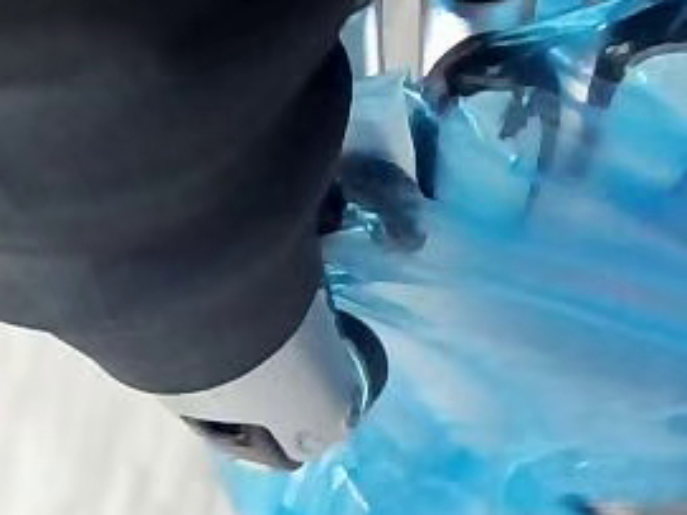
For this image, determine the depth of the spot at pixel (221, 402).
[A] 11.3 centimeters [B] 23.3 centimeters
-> A
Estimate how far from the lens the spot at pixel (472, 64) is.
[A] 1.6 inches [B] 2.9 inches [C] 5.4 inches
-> C
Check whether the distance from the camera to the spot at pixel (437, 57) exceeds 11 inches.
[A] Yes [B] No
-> B
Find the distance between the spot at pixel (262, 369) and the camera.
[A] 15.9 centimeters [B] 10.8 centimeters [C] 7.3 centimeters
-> B
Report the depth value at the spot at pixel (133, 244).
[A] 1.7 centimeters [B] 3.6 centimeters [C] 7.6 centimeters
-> C
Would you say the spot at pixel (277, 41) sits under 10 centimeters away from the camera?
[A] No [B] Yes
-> B
